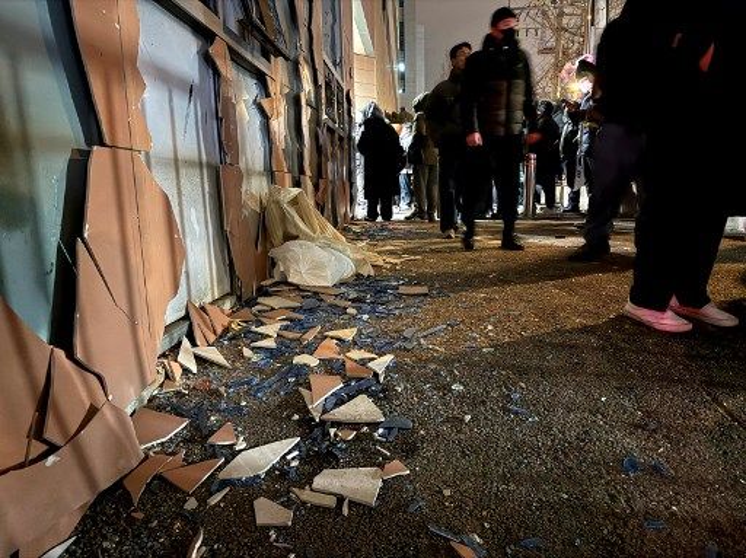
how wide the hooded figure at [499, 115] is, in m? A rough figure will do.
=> About 0.49 meters.
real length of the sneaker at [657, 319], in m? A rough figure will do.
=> About 0.27 meters.
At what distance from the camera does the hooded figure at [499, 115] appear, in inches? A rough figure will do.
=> About 154 inches.
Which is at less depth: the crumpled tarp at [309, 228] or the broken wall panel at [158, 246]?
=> The broken wall panel.
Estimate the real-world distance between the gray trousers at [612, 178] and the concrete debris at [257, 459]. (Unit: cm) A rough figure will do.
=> About 276 centimeters.
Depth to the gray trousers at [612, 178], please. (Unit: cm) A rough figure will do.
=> About 336 centimeters.
